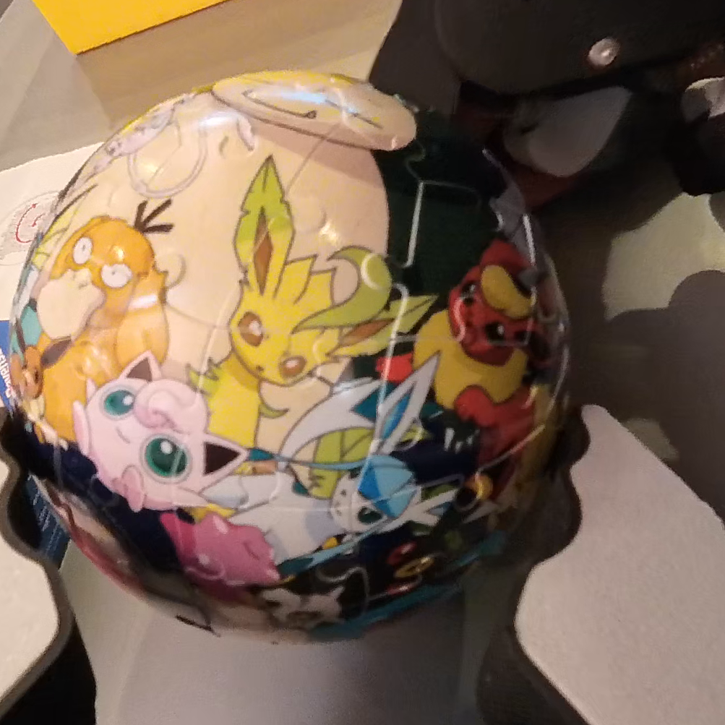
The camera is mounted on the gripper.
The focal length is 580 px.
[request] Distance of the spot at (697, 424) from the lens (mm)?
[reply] 191
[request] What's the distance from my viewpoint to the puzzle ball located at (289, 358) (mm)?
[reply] 86
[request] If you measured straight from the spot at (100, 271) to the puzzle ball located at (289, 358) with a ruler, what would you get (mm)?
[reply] 34
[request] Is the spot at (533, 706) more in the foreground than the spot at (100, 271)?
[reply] yes
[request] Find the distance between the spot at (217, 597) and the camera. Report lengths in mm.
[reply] 96
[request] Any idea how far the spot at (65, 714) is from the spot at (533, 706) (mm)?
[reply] 55
